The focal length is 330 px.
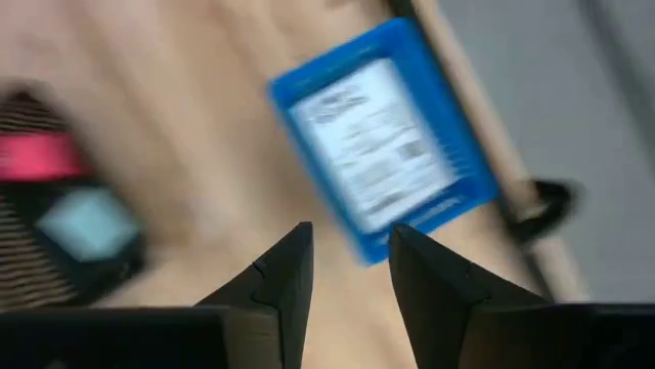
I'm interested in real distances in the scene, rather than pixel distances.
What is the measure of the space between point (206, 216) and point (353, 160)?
0.450ft

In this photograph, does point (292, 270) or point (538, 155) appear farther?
point (538, 155)

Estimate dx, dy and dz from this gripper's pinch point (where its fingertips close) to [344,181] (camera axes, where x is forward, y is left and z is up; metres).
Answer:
(0.154, -0.004, 0.019)

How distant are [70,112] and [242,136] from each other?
14.2 centimetres

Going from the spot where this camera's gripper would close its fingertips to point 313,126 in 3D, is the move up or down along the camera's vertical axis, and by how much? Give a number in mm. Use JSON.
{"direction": "up", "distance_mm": 62}

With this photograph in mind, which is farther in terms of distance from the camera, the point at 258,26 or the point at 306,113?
the point at 258,26

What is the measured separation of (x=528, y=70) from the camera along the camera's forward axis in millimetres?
1189

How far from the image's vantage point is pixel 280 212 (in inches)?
11.69

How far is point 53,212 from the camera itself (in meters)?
0.271

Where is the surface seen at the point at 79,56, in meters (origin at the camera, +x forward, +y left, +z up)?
(0.275, 0.206, 0.105)

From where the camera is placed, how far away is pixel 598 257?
1260mm

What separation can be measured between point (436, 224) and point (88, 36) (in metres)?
0.322

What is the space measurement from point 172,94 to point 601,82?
59.98 inches

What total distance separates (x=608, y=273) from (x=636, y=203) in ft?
0.950

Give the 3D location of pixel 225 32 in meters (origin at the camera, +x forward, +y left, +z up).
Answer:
(0.288, 0.087, 0.131)

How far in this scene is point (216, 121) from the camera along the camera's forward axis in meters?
0.289

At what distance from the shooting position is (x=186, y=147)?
28.7cm

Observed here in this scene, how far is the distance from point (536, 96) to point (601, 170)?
386 mm

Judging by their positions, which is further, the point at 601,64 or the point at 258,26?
the point at 601,64

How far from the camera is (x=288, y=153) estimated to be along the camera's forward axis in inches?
11.70

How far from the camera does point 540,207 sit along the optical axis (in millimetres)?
304

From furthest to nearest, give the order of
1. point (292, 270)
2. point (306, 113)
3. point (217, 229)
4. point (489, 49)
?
1. point (489, 49)
2. point (217, 229)
3. point (306, 113)
4. point (292, 270)

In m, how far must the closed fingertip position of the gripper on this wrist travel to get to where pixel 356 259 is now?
0.203

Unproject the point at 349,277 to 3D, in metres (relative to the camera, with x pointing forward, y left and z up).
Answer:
(0.303, -0.022, -0.086)

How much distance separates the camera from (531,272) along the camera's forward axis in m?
0.307

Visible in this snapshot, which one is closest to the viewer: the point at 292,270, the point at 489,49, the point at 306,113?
the point at 292,270

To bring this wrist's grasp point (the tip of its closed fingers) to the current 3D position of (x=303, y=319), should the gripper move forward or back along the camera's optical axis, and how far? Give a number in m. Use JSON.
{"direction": "back", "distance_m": 0.025}
